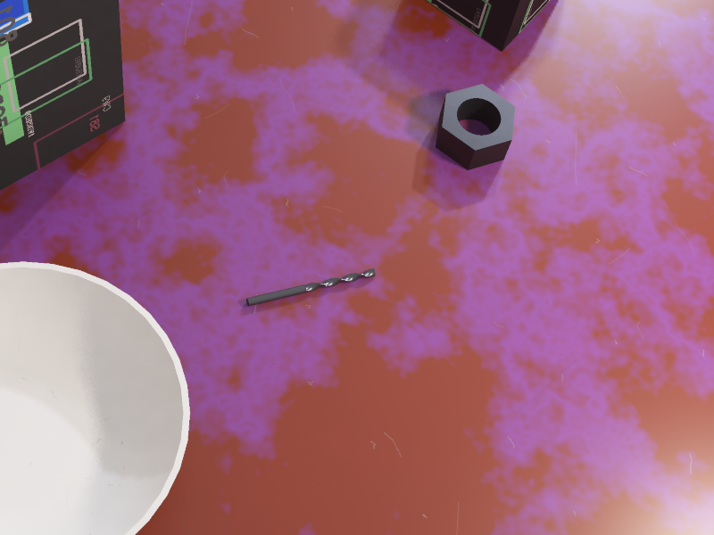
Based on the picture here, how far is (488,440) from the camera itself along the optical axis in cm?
65.0

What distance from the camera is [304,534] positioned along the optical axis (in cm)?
61.7

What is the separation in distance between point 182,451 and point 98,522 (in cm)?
5.0

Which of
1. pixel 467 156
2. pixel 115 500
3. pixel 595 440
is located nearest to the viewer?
pixel 115 500

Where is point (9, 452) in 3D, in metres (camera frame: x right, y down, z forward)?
(-0.161, 0.086, 0.613)

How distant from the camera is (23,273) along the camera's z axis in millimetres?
626

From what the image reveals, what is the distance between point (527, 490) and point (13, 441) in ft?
0.80

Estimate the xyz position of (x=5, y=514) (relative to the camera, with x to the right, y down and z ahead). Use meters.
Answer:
(-0.159, 0.112, 0.600)

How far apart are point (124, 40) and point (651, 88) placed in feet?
0.99

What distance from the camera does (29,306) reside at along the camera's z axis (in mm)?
634

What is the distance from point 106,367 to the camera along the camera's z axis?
2.079 ft

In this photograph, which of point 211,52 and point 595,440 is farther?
point 211,52

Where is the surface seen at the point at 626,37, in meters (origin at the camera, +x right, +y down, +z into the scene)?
(0.159, -0.136, 0.781)

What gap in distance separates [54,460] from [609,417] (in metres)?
0.27

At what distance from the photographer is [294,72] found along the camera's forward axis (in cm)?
74.0

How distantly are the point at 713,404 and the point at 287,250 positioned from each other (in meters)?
0.23

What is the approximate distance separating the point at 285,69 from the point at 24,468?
0.27 metres

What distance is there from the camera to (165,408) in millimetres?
613

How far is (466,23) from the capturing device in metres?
0.77

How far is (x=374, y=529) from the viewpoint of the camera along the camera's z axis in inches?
24.48

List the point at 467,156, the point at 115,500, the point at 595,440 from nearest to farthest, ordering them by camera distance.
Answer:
the point at 115,500 → the point at 595,440 → the point at 467,156

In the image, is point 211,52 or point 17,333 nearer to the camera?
point 17,333
